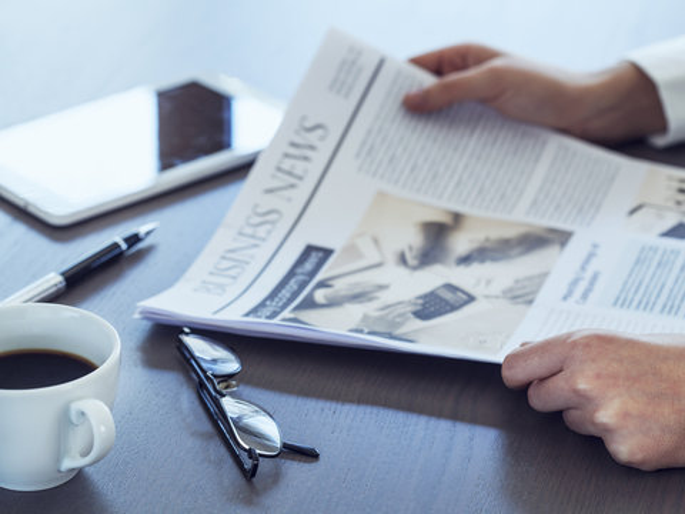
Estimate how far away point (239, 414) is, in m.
0.970
